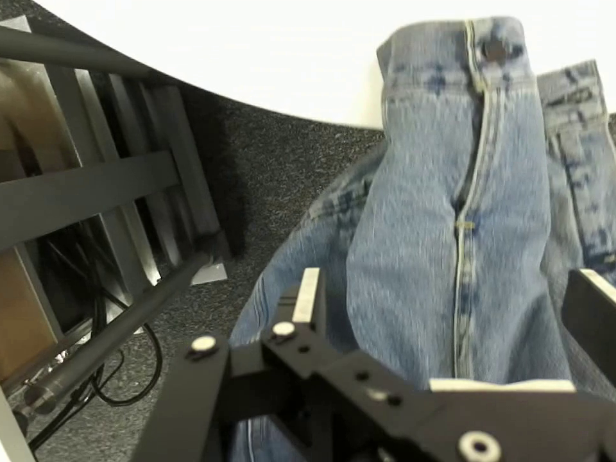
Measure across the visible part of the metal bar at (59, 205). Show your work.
Real size: about 7.9 cm
Opposite edges: (48, 173), (66, 225)
Size in the image = sqrt((66 - 48)^2 + (225 - 173)^2) = 55 px
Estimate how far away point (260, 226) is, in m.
1.163
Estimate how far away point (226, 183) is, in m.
1.134
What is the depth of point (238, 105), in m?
1.080
